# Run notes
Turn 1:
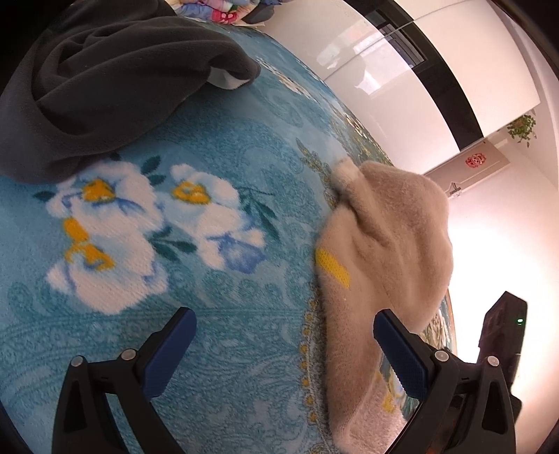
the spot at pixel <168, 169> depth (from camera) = 14.6 centimeters
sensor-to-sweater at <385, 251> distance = 24.3 centimeters
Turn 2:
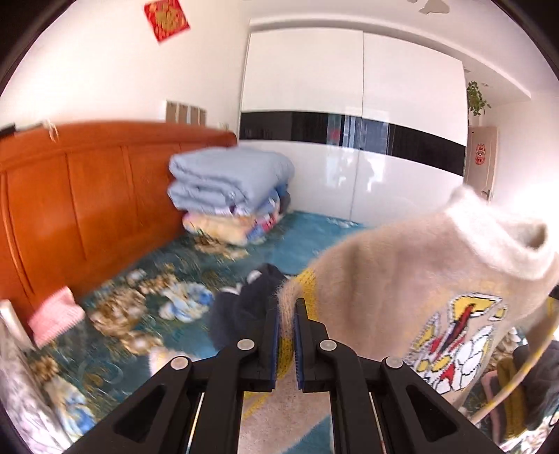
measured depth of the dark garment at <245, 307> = 53.6 centimeters
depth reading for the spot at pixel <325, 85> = 142.8 centimeters
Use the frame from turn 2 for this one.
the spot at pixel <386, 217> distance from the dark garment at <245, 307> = 160.2 centimeters
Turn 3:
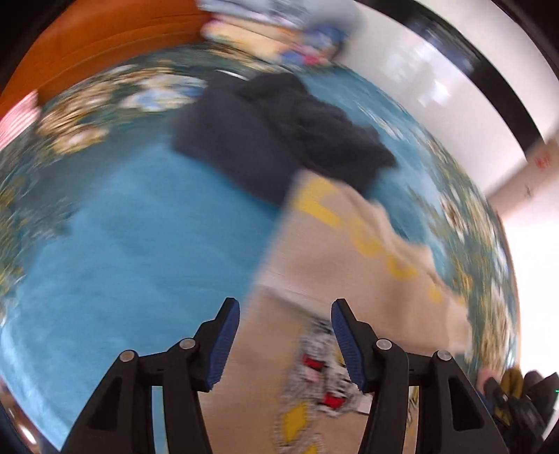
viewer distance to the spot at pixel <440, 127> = 108.6 centimeters
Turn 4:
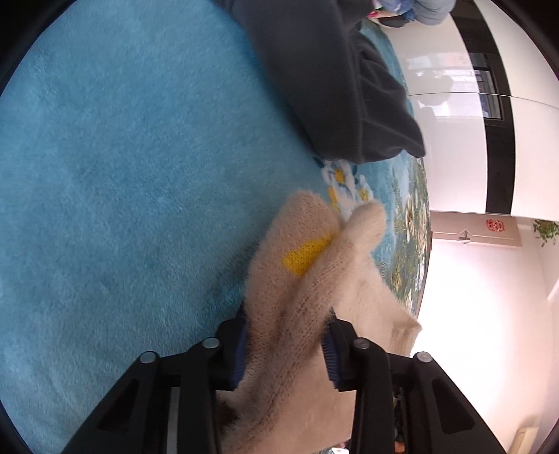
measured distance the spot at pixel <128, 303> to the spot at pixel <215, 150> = 11.8 centimeters
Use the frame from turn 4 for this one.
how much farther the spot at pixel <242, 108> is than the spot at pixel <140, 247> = 4.3 centimeters
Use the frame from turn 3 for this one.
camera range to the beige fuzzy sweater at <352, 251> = 22.6 centimeters
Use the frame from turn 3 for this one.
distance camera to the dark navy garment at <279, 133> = 27.1 centimeters
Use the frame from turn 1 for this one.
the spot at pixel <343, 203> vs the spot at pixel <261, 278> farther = the spot at pixel <343, 203>
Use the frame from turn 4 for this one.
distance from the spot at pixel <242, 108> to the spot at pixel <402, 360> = 19.9 centimeters
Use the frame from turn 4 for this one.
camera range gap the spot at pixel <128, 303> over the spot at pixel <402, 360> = 3.0 centimeters
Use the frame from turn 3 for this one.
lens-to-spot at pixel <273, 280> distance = 20.9 centimeters
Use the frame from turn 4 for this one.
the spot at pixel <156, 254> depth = 11.5 centimeters
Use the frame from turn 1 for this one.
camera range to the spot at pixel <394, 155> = 136.4 centimeters
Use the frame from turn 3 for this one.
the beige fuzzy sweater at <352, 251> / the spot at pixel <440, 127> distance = 164.0 centimeters
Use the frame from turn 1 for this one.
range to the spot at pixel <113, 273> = 9.4 centimeters
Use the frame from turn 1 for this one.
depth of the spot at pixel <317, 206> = 26.4 centimeters
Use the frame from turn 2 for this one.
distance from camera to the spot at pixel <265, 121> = 167.4 centimeters
